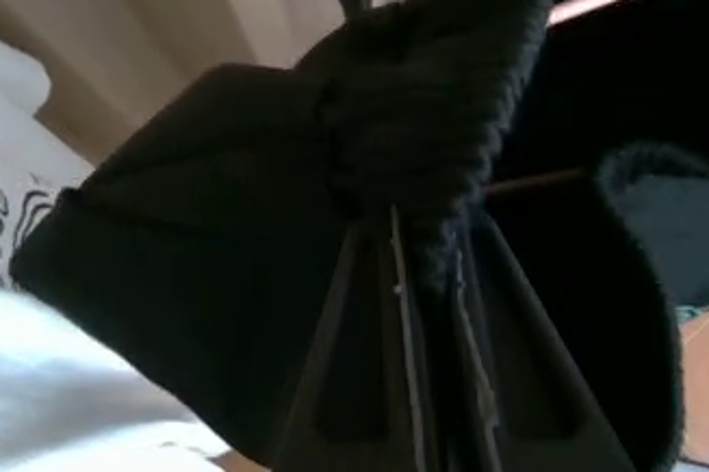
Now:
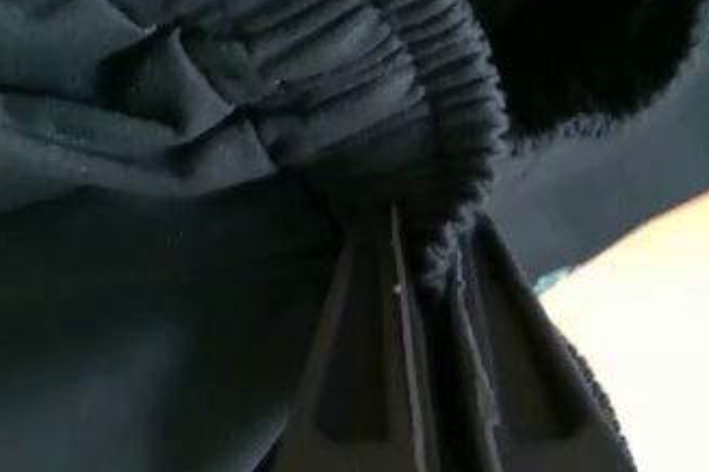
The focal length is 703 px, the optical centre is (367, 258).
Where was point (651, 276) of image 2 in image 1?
out of view
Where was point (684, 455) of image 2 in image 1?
out of view
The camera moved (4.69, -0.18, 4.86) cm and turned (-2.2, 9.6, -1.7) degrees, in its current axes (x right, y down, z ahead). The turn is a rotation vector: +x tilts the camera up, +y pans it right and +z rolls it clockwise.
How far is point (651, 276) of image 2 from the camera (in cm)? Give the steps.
Same point in image 1: out of view, so can't triangulate
Depth ≈ 136.3 cm
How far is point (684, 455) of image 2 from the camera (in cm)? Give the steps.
Same point in image 1: out of view, so can't triangulate
Depth ≈ 126.6 cm
